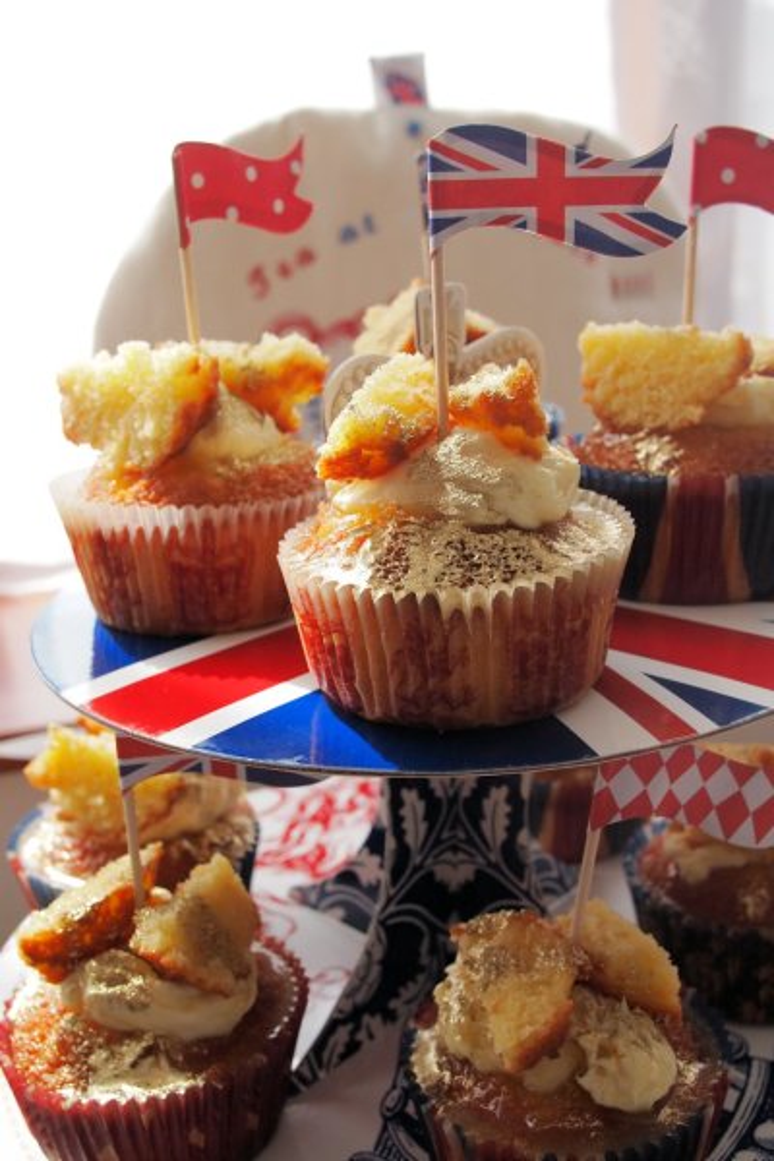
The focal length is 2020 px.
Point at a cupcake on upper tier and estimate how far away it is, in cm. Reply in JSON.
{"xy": [453, 556], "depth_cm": 39.5}
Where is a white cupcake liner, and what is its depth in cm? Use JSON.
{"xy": [457, 637], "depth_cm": 39.5}
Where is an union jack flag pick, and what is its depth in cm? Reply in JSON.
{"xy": [546, 190], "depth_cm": 38.9}
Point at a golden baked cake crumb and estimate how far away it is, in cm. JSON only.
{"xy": [658, 372], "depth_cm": 45.5}
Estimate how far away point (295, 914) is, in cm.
54.4
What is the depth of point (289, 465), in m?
0.463
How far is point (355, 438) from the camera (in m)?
0.399
